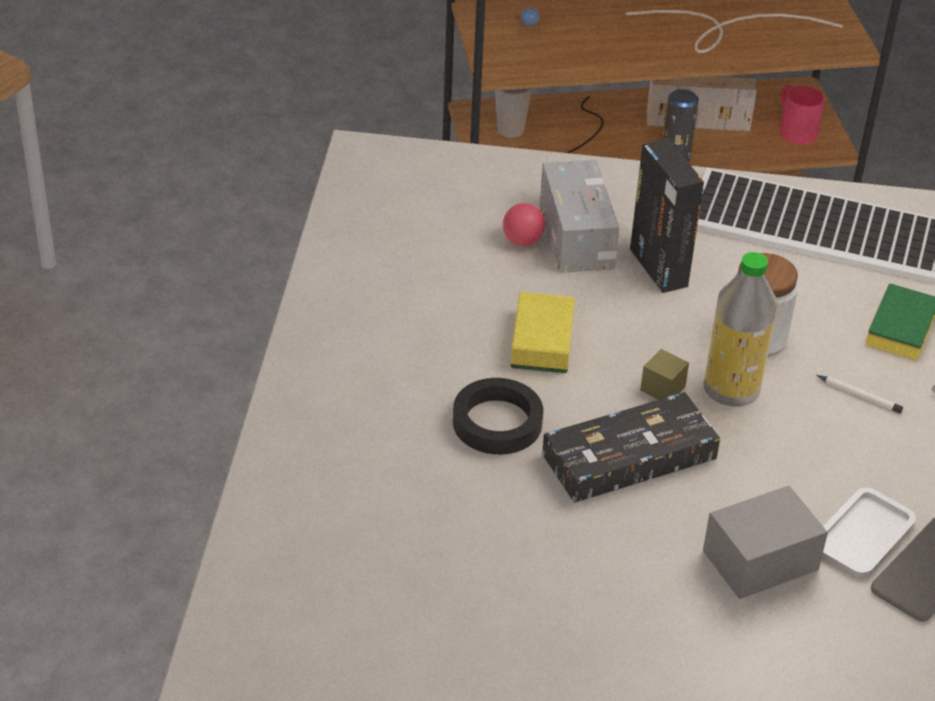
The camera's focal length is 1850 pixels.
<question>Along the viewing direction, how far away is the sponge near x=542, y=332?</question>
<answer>2.27 m.</answer>
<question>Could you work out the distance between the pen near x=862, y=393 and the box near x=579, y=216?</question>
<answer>0.43 m.</answer>
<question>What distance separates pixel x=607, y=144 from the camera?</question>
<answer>3.31 m.</answer>
